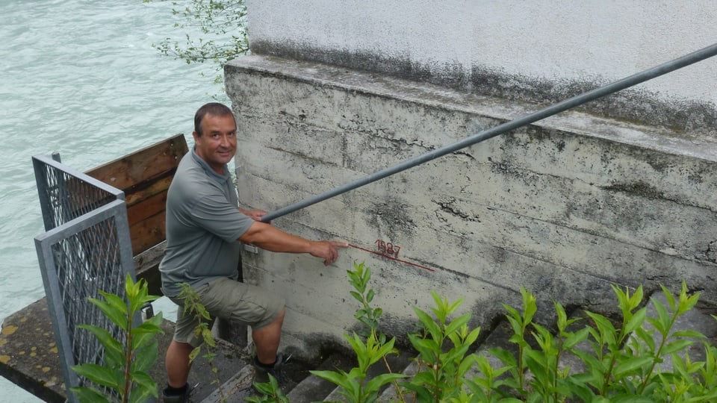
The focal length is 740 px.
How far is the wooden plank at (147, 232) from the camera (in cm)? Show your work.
Endpoints: (164, 209), (134, 255)
Real span ≈ 42.0 cm
Apparent span = sqrt((164 - 134)^2 + (255 - 209)^2) = 55 px
Depth = focal length * real span / apparent span = 740 * 42.0 / 55 = 565.1 cm
